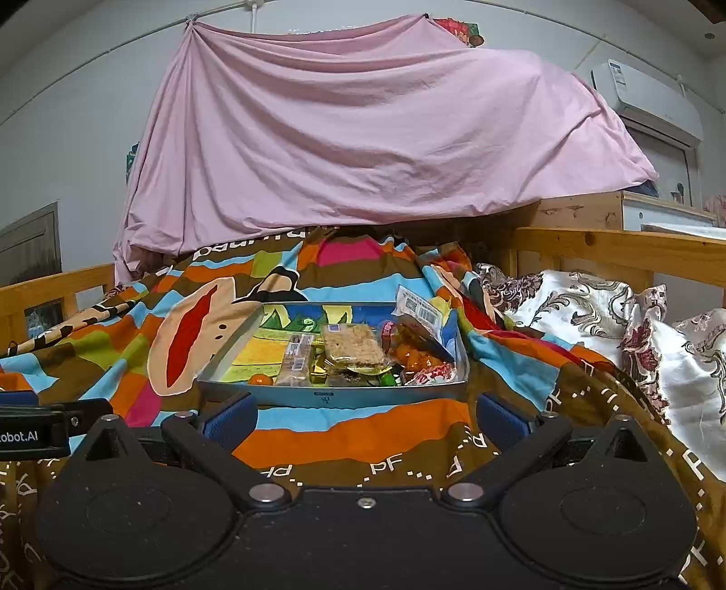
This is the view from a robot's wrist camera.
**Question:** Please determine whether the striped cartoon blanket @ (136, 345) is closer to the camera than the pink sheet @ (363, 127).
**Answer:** yep

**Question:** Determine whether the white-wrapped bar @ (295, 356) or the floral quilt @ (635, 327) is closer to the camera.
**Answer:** the floral quilt

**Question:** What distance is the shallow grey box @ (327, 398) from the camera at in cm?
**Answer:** around 38.9 cm

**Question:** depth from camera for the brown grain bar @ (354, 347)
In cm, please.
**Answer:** around 45.1 cm

